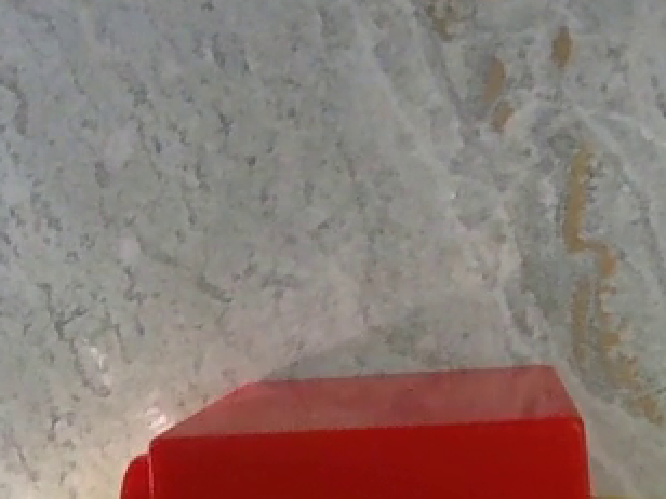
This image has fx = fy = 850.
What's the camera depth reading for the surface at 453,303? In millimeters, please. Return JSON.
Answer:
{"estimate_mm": 103}
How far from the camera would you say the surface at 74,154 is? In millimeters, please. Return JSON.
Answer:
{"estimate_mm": 111}
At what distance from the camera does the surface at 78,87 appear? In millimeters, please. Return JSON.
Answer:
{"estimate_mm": 111}
